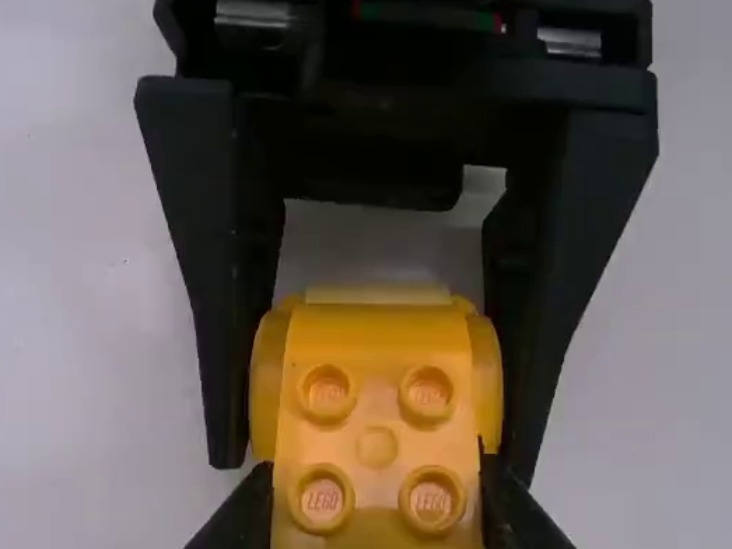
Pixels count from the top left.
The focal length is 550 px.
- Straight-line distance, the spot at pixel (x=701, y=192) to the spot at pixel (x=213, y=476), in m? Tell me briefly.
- Around 0.169 m, point to point.
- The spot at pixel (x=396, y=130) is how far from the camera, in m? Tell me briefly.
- Approximately 0.122 m.
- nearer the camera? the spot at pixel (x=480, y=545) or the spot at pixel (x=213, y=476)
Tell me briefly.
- The spot at pixel (x=480, y=545) is closer.
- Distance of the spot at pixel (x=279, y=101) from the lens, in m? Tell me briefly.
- The spot at pixel (x=279, y=101) sits about 0.113 m away.
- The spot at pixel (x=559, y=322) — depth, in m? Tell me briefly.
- 0.101 m, roughly.
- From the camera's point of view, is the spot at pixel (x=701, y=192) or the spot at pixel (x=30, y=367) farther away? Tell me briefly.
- The spot at pixel (x=701, y=192), it's more distant.
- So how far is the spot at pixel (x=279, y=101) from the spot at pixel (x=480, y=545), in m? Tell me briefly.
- approx 0.089 m
